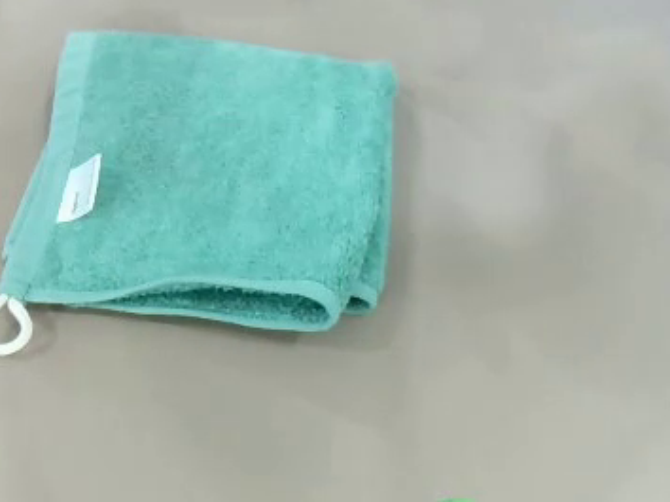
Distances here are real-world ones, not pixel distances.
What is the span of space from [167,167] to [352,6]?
184 mm

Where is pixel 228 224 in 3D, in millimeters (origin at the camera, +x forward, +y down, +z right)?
(359, -14, -56)

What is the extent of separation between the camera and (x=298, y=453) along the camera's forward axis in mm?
303

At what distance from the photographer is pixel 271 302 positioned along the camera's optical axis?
336mm

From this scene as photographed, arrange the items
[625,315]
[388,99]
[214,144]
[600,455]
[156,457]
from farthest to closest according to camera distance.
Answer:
[388,99] → [214,144] → [625,315] → [600,455] → [156,457]

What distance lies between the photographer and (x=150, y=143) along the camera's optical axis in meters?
0.381

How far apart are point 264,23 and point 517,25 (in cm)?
18.0

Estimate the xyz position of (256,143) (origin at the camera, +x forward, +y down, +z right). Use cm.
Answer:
(38.8, -6.2, -4.4)

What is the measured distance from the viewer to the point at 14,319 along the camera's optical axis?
1.059ft

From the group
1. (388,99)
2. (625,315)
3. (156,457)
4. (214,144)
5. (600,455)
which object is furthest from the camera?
(388,99)

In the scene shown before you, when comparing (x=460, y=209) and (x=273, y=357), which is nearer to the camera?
(x=273, y=357)

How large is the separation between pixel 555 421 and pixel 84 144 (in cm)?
29.8

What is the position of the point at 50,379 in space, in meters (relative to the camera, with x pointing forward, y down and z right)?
(0.307, 0.061, -0.137)

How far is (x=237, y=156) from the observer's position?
38.2 centimetres

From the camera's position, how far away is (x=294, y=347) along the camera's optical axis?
0.329m

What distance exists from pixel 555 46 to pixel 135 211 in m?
0.312

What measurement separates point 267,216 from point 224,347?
77 mm

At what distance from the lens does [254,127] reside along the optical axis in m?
0.394

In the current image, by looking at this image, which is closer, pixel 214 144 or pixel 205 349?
pixel 205 349

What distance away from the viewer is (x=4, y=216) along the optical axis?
0.352 meters

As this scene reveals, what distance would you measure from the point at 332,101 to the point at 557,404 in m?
0.215

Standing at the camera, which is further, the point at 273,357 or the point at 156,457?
the point at 273,357

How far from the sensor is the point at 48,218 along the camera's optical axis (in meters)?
0.351
